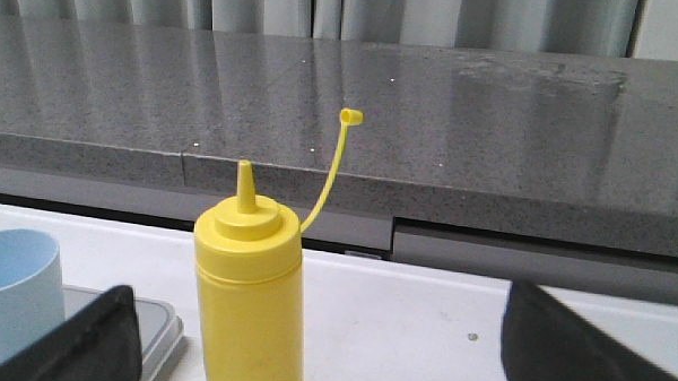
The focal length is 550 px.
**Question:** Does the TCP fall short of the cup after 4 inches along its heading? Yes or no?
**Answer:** yes

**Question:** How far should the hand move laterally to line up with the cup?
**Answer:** 7.5 inches to the left

